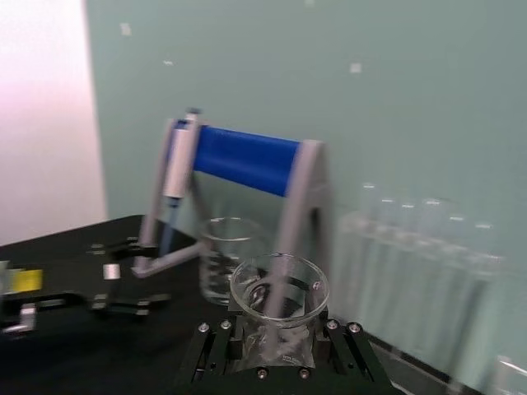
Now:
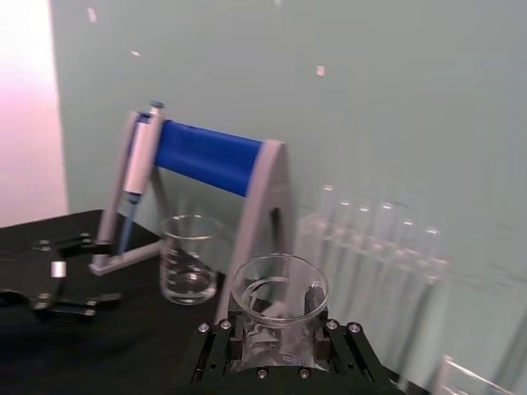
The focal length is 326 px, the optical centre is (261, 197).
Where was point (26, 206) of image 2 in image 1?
[70, 214]
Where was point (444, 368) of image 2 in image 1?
[499, 368]
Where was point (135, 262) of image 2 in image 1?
[175, 264]
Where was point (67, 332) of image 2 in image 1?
[118, 332]
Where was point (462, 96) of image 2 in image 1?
[511, 84]
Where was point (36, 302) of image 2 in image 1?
[93, 303]
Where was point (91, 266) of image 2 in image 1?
[133, 268]
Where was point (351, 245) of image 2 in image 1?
[394, 243]
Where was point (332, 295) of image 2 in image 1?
[374, 293]
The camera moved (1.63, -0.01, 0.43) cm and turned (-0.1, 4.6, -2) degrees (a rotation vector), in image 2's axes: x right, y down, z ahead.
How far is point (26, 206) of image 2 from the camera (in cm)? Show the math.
Same point in image 1: (70, 214)
Lens distortion: small
With the camera's turn undone = (70, 214) rotated by (0.1, -4.6, 2) degrees = (33, 207)
Disparity in x = 33 - 26 = 7 px, too small to triangulate
Depth ~ 94.4 cm
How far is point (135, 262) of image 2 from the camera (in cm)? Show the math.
Same point in image 1: (175, 264)
Lens distortion: small
With the camera's turn undone = (175, 264) rotated by (0.1, -4.6, 2) degrees = (144, 262)
Disparity in x = 144 - 135 = 9 px, too small to triangulate
Depth ~ 59.7 cm
